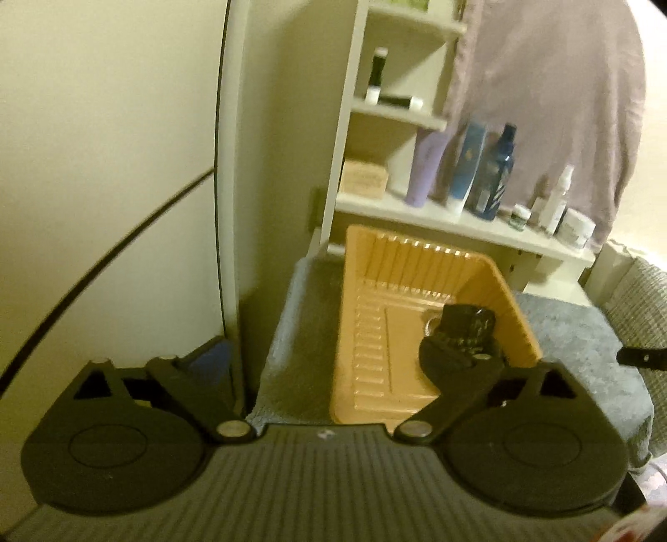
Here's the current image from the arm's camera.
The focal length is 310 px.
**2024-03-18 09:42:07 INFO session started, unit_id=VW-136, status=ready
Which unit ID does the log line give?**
VW-136

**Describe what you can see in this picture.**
A gripper with two dark round-padded fingers faces a yellow-orange plastic basket with dark items in it, resting on a grey cloth in front of white shelves of bottles and jars, with a pale panelled surface on the left.

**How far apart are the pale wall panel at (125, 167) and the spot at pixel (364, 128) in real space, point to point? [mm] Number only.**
332

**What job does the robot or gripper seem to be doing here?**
It seems to be putting items into a basket or taking them out.

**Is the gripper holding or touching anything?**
It doesn't appear to be holding anything, as its fingers are open with nothing clearly between them.

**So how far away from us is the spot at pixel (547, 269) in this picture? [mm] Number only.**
522

